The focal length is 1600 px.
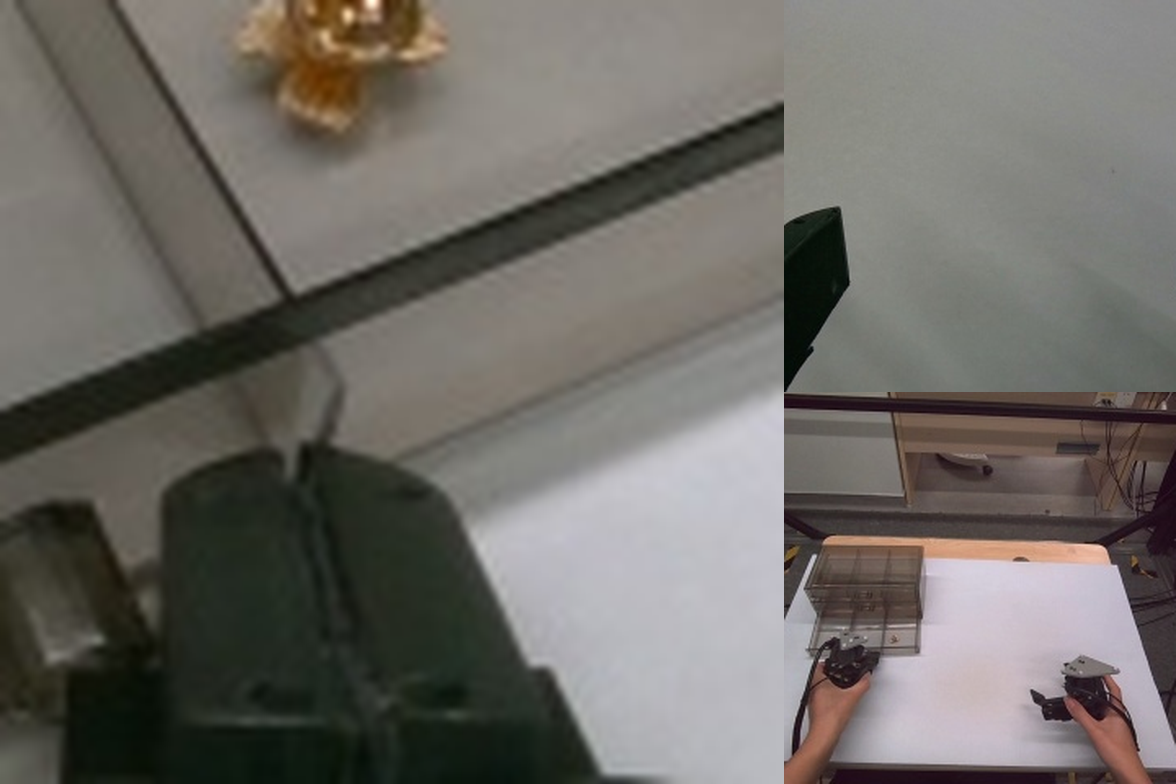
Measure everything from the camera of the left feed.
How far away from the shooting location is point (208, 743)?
0.071 m

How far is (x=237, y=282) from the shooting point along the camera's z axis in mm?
103

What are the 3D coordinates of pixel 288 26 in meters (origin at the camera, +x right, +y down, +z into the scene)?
(-0.009, -0.031, 0.138)

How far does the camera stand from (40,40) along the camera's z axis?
0.449ft

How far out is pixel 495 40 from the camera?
146 millimetres

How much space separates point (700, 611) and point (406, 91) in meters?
0.051

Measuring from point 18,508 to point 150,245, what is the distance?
4.7 cm

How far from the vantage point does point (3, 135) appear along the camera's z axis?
0.433 feet

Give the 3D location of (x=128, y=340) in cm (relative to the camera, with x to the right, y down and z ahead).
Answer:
(-2.1, -0.4, 12.4)

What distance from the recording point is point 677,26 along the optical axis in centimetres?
15.0

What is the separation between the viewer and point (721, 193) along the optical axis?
0.100 metres

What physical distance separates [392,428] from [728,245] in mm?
24

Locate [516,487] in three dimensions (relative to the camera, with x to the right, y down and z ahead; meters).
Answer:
(0.009, 0.007, 0.122)

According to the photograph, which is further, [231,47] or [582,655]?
[231,47]

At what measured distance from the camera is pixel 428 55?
0.467ft

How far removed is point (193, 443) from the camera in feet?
0.299

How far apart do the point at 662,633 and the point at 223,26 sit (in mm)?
65

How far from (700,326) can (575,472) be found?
0.017 m

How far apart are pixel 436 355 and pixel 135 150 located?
0.040 m
